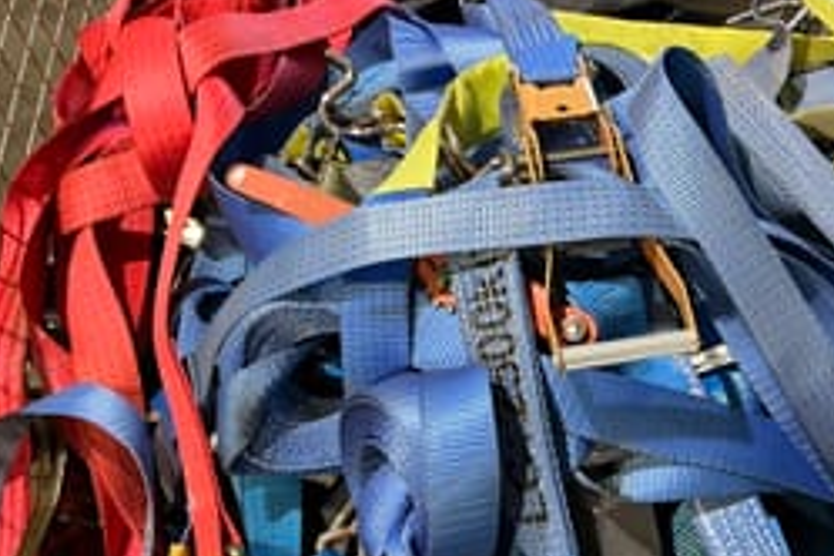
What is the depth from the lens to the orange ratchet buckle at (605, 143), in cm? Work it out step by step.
Edge pixels: (582, 62), (635, 364)
Physical size parallel to the image plane ~ 24.0 cm
Size in the image = sqrt((635 - 582)**2 + (364 - 62)**2) = 307 px
Focal length ~ 1350 px
Distance from the camera = focal length * physical size / size in the image = 1350 * 24.0 / 307 = 105.5 cm
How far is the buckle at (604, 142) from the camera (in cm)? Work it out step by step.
Edge pixels: (583, 63), (634, 365)
Physical size parallel to the image plane ~ 24.0 cm
Size in the image = sqrt((634 - 583)**2 + (365 - 63)**2) = 306 px
Distance from the camera = focal length * physical size / size in the image = 1350 * 24.0 / 306 = 105.9 cm
